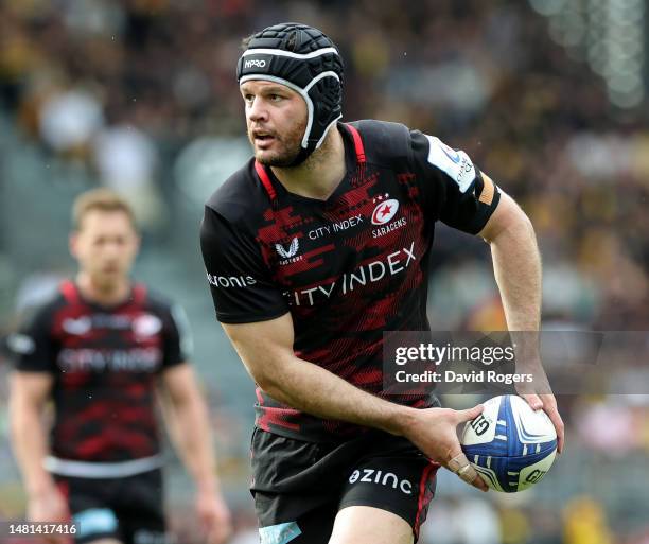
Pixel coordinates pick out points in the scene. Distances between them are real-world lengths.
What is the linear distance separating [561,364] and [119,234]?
290 centimetres

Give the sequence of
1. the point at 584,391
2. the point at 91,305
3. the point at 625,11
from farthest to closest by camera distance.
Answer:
the point at 625,11 → the point at 584,391 → the point at 91,305

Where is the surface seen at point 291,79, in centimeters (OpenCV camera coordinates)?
(-13, -73, 999)

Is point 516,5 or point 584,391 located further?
point 516,5

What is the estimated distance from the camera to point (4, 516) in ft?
65.7

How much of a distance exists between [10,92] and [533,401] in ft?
67.7

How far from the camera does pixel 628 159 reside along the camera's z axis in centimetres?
3550

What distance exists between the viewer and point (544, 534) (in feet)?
71.9

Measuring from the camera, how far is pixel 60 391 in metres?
15.3

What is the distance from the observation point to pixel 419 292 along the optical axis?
35.9 feet

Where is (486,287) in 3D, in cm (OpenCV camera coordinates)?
(169, 17, 2752)

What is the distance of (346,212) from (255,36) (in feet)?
2.64

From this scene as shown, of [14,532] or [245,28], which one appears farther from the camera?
[245,28]

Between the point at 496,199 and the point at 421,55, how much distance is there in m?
25.0

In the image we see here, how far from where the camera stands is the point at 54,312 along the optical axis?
15.3m

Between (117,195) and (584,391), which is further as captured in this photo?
(584,391)

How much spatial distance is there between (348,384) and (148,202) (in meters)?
19.7

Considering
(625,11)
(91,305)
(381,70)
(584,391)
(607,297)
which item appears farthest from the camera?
(625,11)

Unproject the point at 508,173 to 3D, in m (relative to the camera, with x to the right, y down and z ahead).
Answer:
(2.32, -1.24, 33.22)

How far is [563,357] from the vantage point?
53.6 ft

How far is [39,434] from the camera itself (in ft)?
48.8

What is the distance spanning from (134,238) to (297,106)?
5711 mm

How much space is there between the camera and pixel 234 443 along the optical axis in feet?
75.7
